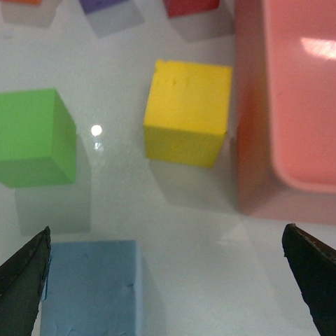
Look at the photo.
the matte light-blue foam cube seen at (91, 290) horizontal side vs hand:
left
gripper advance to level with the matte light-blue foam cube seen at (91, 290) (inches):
1.2
